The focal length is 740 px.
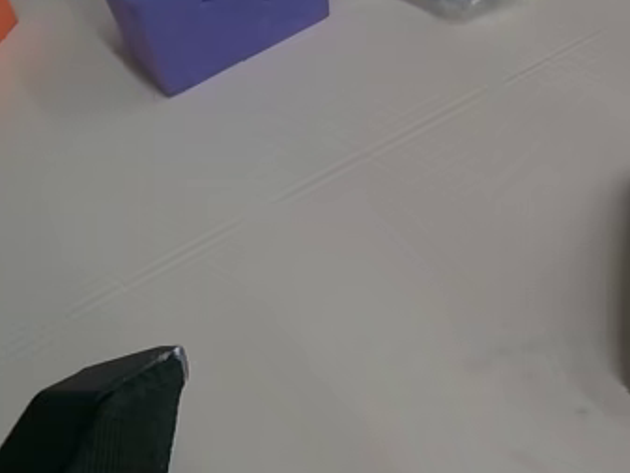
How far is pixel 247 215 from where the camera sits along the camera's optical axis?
31.9cm

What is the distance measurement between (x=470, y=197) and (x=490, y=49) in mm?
107

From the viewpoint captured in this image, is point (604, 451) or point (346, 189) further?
point (346, 189)

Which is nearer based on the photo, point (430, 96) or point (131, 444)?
point (131, 444)

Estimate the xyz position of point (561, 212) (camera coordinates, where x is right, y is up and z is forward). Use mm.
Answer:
(97, 10, 286)

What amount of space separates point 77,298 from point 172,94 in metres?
0.130

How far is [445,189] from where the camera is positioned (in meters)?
0.307

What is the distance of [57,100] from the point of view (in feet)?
1.347

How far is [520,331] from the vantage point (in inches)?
9.86

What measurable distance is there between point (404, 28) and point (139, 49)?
13.7cm

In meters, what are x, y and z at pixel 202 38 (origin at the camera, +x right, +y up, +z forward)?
(-0.054, 0.095, 0.368)

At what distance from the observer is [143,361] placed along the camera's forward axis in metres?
0.094

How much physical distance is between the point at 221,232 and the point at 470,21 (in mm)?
182

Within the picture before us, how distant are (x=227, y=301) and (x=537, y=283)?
0.118 meters

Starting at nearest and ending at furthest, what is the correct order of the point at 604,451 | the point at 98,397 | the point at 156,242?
the point at 98,397 < the point at 604,451 < the point at 156,242

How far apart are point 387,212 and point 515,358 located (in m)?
0.088

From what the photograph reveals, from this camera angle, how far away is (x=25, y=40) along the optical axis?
0.462m

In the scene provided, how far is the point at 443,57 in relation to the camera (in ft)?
1.229

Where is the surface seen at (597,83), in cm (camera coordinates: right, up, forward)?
(13.1, 7.1, 33.9)

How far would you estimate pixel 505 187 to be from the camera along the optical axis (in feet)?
0.987

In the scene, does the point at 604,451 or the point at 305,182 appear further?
the point at 305,182

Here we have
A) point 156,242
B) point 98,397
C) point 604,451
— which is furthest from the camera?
point 156,242

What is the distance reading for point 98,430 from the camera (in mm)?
72
